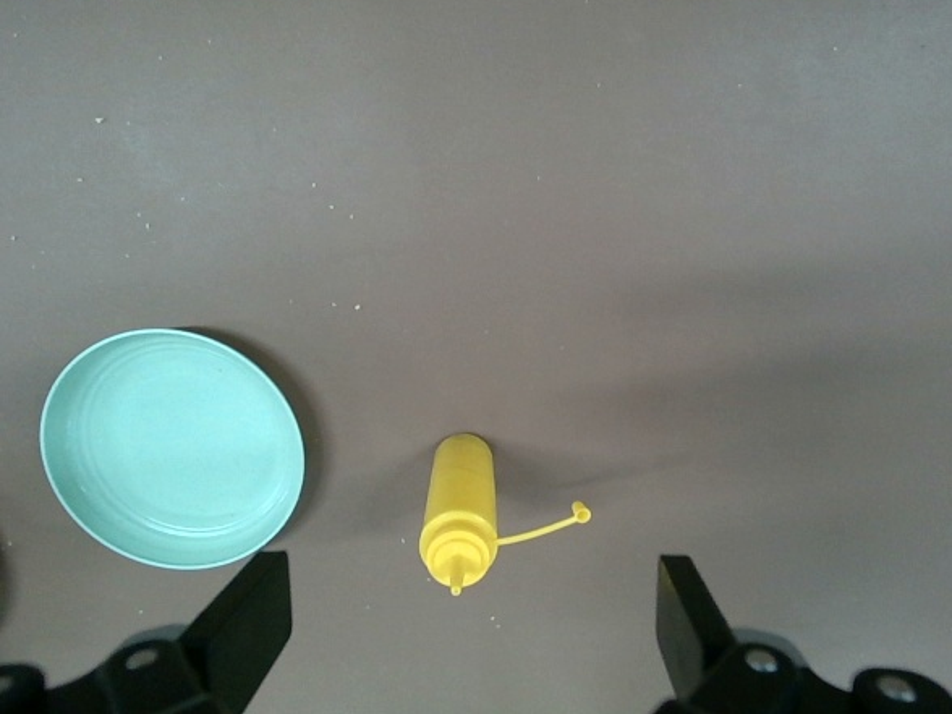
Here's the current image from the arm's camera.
Q: how far ahead of the gripper tips is the plate located at (x=170, y=442) along its axis
A: 33.4 cm
Q: How distant is the yellow squeeze bottle located at (x=459, y=544) from the gripper fingertips?
A: 21.4 cm
Q: Relative to the hand, does the plate located at (x=170, y=442) fall on the left or right?
A: Left
